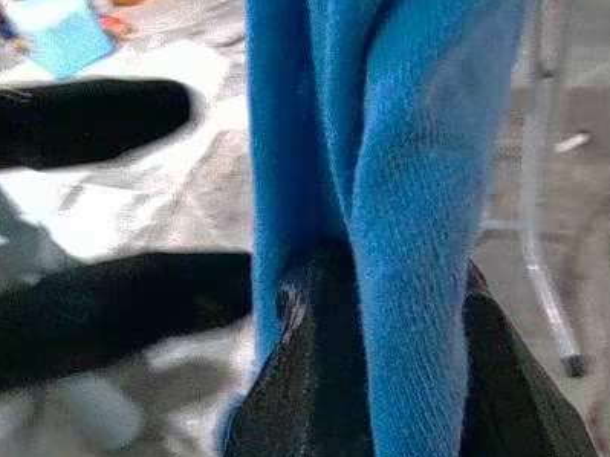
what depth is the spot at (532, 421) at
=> The camera sees the spot at (532, 421) at a depth of 5.9 centimetres.
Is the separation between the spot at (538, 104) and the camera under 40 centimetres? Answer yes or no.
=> no
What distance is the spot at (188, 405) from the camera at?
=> As far as I can tell, the spot at (188, 405) is 100.8 centimetres from the camera.
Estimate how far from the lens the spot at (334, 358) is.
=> The distance between the lens and the spot at (334, 358) is 6.5 centimetres.
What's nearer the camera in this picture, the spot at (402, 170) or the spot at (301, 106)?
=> Of the spot at (402, 170) and the spot at (301, 106), the shallower in depth is the spot at (402, 170).
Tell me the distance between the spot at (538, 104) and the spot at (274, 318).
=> The distance separating the spot at (538, 104) and the spot at (274, 318) is roughly 88.2 centimetres.
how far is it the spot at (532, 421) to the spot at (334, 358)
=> The spot at (532, 421) and the spot at (334, 358) are 2.1 centimetres apart.
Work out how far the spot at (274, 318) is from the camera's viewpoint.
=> As far as I can tell, the spot at (274, 318) is 9.9 centimetres from the camera.
